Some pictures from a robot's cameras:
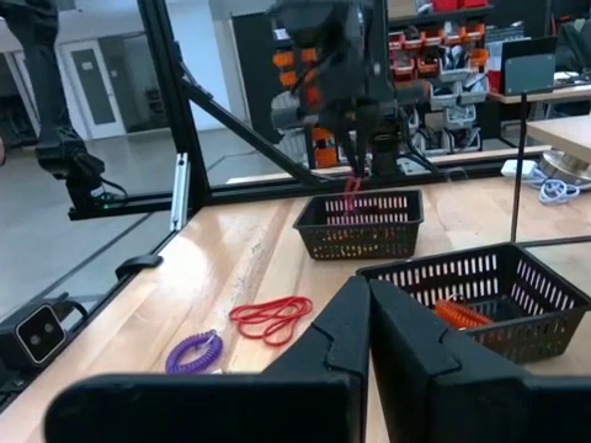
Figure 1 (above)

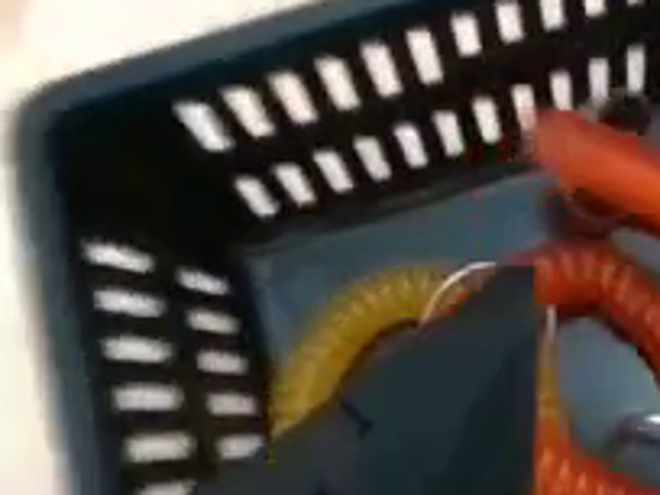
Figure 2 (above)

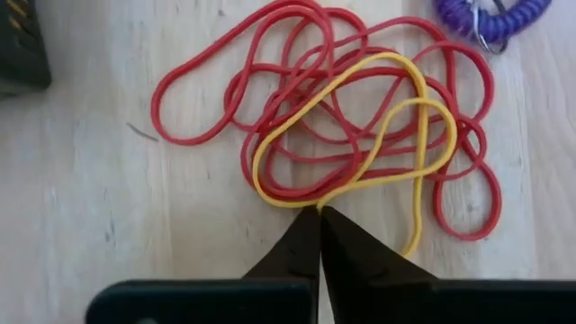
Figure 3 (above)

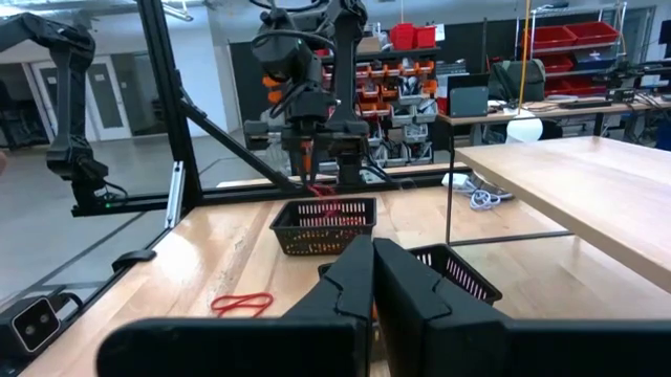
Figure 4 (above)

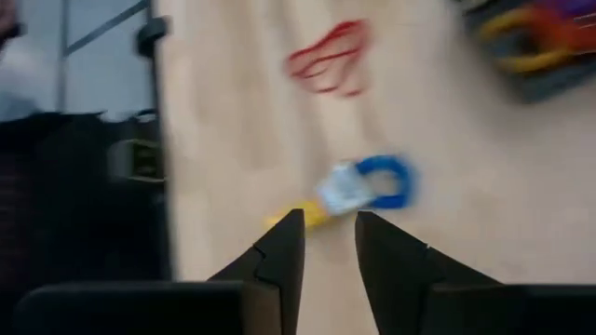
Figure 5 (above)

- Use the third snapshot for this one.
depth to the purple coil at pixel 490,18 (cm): 10.0
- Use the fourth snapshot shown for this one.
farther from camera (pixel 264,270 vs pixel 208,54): pixel 208,54
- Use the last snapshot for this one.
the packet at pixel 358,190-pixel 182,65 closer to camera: packet at pixel 358,190
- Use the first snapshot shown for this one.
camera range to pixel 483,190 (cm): 64.2
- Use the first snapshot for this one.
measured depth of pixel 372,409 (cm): 28.3
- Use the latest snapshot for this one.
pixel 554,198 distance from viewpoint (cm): 20.1
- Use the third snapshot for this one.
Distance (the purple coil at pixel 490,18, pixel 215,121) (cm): 10.3
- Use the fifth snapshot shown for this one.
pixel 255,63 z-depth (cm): 32.0
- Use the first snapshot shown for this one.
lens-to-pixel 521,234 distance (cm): 48.4
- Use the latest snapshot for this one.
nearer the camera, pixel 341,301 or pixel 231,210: pixel 341,301
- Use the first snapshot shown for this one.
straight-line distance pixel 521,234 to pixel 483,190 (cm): 17.4
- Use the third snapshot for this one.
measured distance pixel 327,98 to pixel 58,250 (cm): 10.9
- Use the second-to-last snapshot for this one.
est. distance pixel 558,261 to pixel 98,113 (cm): 514.8
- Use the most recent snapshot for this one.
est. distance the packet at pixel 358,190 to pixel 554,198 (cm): 13.1
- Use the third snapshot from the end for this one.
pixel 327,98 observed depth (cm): 10.5
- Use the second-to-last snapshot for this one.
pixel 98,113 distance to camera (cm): 423.8
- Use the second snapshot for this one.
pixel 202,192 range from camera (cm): 17.6
